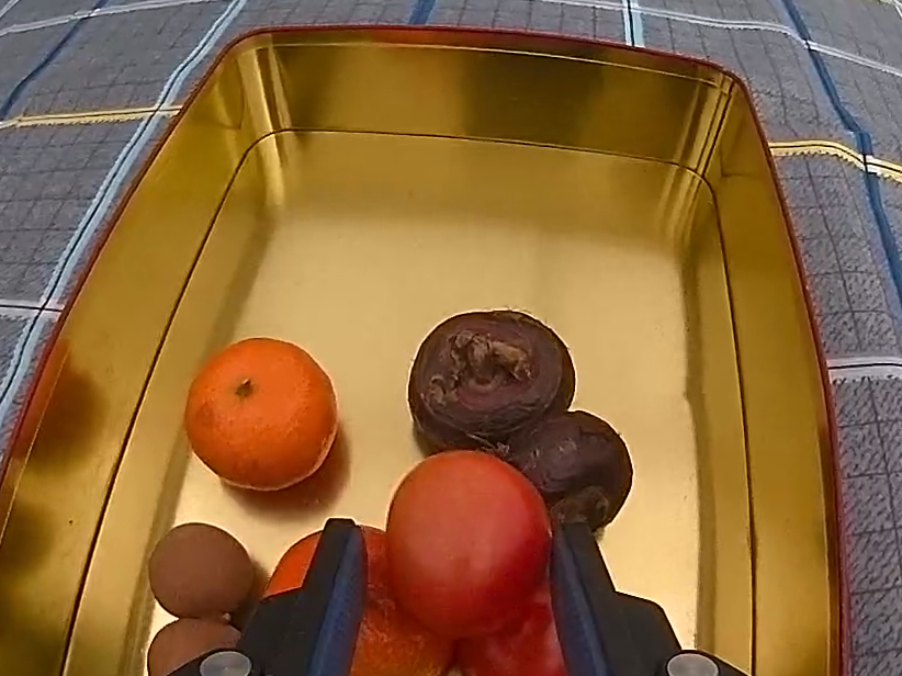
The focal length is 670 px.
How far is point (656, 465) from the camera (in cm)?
17.8
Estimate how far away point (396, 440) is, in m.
0.182
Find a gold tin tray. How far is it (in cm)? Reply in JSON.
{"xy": [350, 188], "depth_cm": 23.0}
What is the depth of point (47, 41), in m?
0.312
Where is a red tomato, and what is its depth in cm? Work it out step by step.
Location: (465, 530)
Edges: (460, 451), (479, 634)
Span in the image = sqrt((479 - 460)^2 + (634 - 451)^2) = 184 px
Actual span ≈ 3.4 cm
Depth = focal length * actual span / span in the image = 670 * 3.4 / 184 = 12.4 cm
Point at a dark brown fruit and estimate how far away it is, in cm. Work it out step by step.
Location: (491, 371)
Edges: (409, 380), (574, 380)
Span in the image = 574 - 409 = 165 px
Actual span ≈ 4.1 cm
Depth = focal length * actual span / span in the image = 670 * 4.1 / 165 = 16.6 cm
